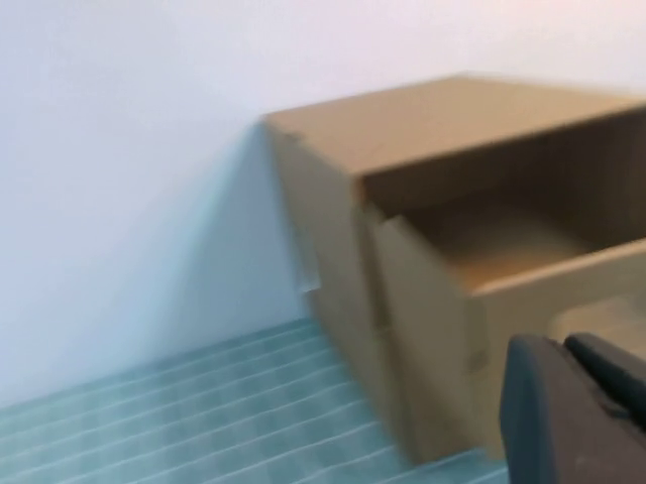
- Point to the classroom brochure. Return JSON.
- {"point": null}
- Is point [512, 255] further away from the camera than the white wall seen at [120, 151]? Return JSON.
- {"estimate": false}
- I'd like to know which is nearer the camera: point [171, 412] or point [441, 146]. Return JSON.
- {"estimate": "point [441, 146]"}
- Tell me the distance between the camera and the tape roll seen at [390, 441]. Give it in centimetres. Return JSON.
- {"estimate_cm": null}
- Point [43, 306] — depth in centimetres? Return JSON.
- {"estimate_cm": 73.0}
